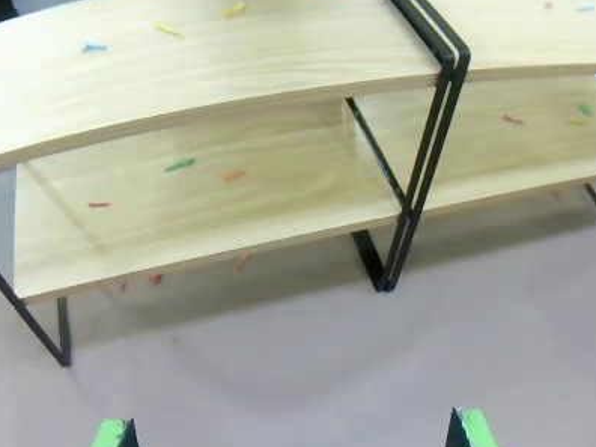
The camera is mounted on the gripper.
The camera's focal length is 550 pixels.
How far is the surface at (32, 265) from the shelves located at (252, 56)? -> 30 cm
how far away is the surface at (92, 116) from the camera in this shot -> 37 cm
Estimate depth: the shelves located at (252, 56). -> 41 cm
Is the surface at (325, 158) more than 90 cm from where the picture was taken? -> no
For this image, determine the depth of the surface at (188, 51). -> 41 cm
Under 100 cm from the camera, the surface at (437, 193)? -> yes
